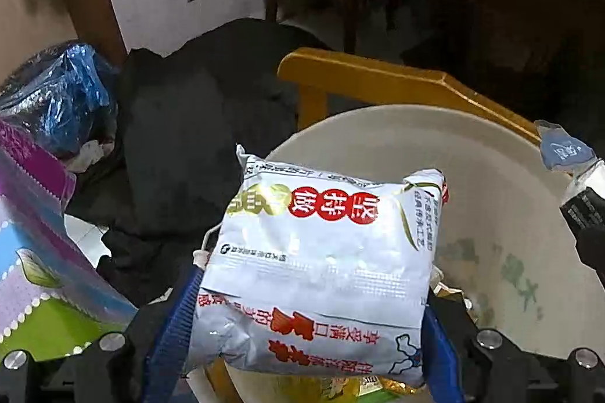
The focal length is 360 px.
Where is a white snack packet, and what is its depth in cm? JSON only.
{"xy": [319, 274], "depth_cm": 8.7}
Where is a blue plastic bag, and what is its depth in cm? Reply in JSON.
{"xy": [61, 93], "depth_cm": 74.4}
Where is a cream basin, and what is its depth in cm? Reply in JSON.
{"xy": [519, 219], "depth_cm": 24.9}
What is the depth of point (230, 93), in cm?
85.0
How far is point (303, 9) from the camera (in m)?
1.550
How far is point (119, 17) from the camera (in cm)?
91.7
